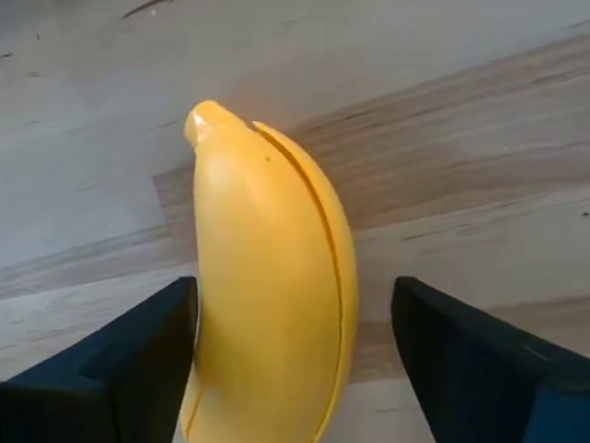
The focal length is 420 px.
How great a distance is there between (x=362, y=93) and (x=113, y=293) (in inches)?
3.55

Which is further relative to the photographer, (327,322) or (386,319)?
(386,319)

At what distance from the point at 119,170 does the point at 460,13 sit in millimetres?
92

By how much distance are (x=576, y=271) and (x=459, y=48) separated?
6.0cm

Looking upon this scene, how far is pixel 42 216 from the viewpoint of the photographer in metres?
0.120

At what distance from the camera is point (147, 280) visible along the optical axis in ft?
0.396

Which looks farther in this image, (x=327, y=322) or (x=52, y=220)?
(x=52, y=220)

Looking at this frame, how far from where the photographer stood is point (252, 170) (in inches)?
3.34

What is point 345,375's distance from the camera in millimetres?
96

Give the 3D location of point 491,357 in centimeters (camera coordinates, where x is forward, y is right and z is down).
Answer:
(7.0, 3.1, 2.2)

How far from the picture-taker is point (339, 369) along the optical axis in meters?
0.093

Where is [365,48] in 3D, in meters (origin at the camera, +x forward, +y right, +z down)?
(0.099, 0.016, -0.040)

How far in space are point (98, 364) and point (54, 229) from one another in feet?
0.249

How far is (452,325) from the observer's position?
0.080m

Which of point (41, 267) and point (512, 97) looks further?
point (41, 267)

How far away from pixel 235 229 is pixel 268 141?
2.1cm

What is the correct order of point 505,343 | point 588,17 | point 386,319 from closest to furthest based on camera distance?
point 505,343, point 588,17, point 386,319

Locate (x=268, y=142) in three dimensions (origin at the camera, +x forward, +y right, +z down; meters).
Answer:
(0.092, -0.006, -0.017)

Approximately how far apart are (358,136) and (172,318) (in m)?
0.060

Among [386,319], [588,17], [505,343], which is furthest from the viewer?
[386,319]

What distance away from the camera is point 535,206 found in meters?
0.104

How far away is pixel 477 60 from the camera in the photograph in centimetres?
9.7

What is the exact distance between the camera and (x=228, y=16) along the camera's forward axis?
10.0 centimetres
